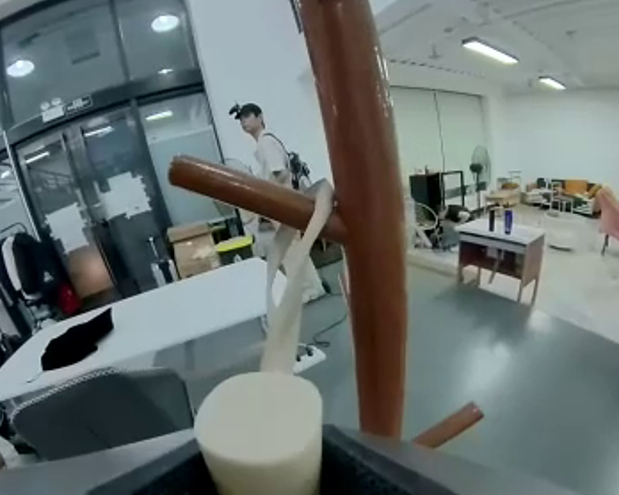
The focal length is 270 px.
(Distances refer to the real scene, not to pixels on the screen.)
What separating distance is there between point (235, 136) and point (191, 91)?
901 mm

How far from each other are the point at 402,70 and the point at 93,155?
15.665ft

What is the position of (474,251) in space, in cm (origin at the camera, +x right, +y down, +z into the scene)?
(136.8, -0.1, 211.2)

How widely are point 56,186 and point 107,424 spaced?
359.5cm

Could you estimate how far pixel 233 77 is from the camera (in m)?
3.040

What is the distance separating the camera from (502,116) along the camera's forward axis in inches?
217.77

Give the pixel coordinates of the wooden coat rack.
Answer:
(347, 154)

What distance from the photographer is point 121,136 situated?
9.272 feet

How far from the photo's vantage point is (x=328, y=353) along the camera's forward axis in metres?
1.657

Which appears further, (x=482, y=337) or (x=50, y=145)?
(x=50, y=145)

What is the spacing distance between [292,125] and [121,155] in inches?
86.03

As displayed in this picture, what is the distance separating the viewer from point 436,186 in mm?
4305

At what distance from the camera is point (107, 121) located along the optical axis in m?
2.707

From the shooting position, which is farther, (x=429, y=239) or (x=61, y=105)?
(x=429, y=239)

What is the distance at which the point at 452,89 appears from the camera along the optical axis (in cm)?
489.7

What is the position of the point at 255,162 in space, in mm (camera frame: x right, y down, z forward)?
(-660, -1073, 3333)

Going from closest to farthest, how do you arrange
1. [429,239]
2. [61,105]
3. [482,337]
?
[482,337] → [61,105] → [429,239]

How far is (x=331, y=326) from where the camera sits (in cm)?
197.6
